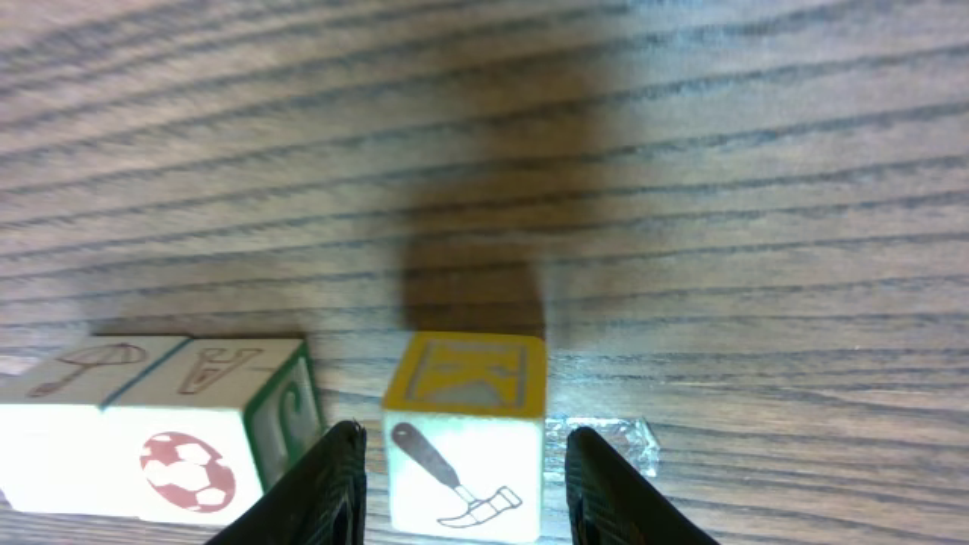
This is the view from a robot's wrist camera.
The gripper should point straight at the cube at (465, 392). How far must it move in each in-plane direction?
left 0.3 cm, up 1.2 cm

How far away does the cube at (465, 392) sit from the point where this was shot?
about 9.3 cm

